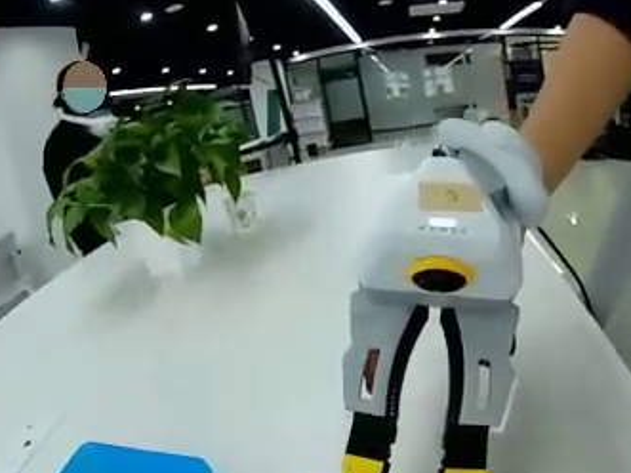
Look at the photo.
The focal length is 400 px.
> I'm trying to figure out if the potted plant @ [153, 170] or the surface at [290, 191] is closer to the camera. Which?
the potted plant @ [153, 170]
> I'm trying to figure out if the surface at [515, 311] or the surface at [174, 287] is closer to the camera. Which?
the surface at [515, 311]
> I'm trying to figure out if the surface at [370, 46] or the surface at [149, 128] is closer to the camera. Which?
the surface at [149, 128]
